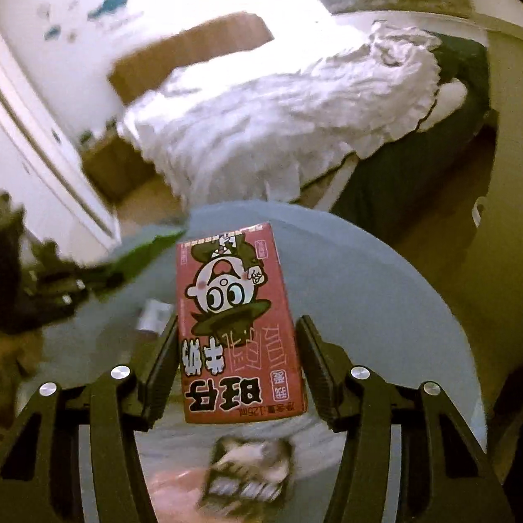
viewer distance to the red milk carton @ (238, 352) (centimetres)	9.8
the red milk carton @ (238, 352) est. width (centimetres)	4.8
